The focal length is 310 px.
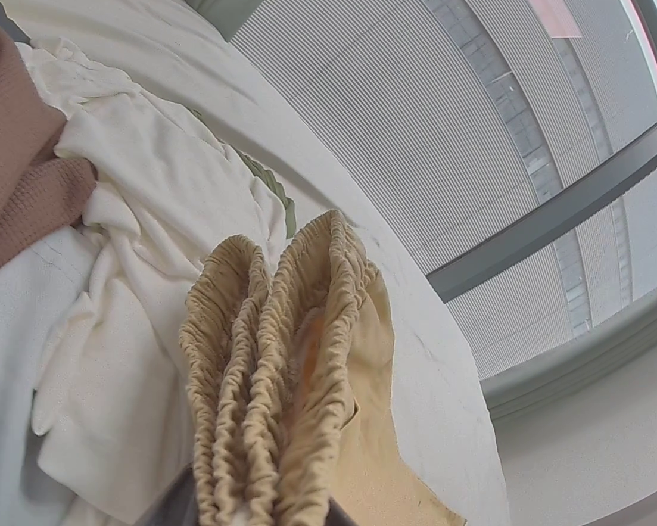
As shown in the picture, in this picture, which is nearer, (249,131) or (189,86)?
(189,86)

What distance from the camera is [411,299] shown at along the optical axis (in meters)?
0.748

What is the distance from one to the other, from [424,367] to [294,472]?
544 millimetres

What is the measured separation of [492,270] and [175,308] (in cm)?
147.9

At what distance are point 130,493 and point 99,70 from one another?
0.883 ft

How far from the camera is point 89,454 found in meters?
0.067

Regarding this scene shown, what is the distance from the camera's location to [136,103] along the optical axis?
0.585 feet

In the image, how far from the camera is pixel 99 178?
110mm

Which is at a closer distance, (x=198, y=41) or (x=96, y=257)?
(x=96, y=257)

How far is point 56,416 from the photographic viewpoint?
63 mm

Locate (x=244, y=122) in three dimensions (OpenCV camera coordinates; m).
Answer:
(-0.115, -0.212, 0.432)

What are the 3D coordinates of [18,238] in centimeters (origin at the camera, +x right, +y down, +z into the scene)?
(-10.4, -1.2, 7.1)

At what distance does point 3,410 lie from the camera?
0.050 m

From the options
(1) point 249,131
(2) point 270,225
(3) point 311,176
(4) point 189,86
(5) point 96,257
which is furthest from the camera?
(3) point 311,176

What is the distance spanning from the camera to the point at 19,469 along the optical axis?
0.158 ft

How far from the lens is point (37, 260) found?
0.079 m

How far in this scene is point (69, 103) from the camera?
0.131 metres

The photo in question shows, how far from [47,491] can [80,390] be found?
1.49 inches

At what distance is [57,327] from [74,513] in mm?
68

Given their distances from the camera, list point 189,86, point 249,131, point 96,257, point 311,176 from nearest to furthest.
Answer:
1. point 96,257
2. point 189,86
3. point 249,131
4. point 311,176

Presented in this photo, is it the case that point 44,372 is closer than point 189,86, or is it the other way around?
point 44,372

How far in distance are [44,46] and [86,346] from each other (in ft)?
0.778

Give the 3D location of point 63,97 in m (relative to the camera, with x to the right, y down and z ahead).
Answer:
(-0.148, -0.108, 0.129)
